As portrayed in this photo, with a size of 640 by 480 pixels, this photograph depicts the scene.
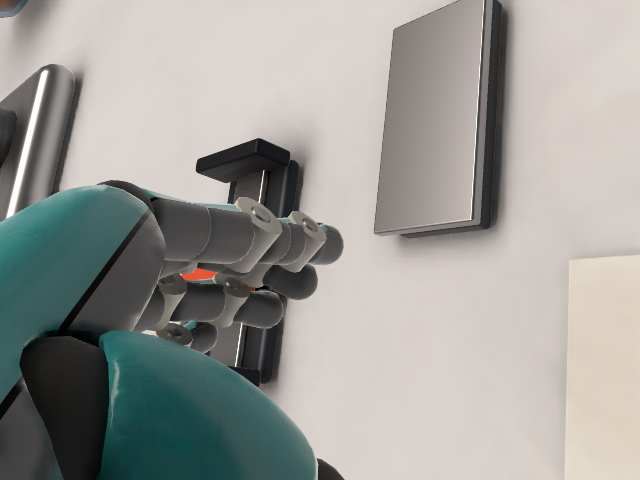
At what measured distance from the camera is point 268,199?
286mm

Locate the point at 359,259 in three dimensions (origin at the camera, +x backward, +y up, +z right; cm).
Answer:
(-24.4, -0.8, 1.6)

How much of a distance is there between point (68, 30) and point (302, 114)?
0.456 m

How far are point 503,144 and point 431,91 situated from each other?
3.4 cm

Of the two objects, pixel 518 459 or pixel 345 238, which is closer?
pixel 518 459

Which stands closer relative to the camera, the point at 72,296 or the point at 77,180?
the point at 72,296

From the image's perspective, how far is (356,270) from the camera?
244mm

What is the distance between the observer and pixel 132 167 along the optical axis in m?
0.431

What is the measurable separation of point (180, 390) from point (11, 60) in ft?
2.900

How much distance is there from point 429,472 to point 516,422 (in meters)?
0.036

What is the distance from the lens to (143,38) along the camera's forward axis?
476 mm

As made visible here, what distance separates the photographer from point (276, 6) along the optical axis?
1.114 feet

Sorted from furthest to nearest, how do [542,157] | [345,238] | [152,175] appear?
[152,175]
[345,238]
[542,157]

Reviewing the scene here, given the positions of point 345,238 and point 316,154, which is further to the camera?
point 316,154

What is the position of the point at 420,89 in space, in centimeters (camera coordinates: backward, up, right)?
(-22.5, 5.6, 3.7)

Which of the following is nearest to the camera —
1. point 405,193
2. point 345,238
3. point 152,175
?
point 405,193

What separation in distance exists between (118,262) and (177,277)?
5.7cm

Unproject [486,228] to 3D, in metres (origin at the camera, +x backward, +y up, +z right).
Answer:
(-0.201, 0.004, 0.055)

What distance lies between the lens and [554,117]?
195mm

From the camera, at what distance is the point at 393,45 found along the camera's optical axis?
242 mm

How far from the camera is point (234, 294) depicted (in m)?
0.136

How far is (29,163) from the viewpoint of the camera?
527 mm
